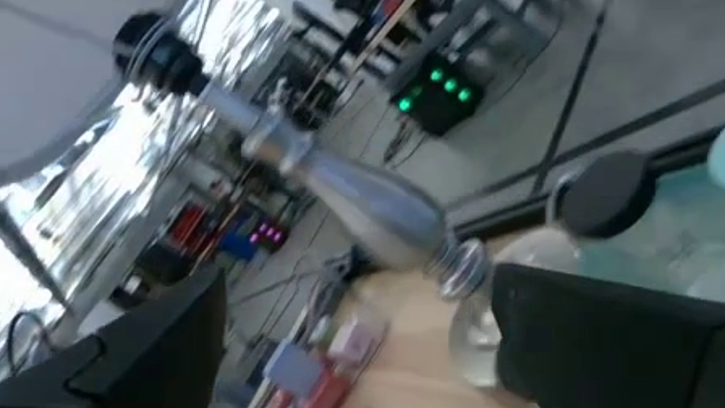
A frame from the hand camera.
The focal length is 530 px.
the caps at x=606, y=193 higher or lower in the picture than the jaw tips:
higher
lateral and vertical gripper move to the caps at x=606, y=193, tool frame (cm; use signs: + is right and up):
[12, -2]
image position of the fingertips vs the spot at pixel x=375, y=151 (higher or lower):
lower
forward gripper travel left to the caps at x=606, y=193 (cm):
12
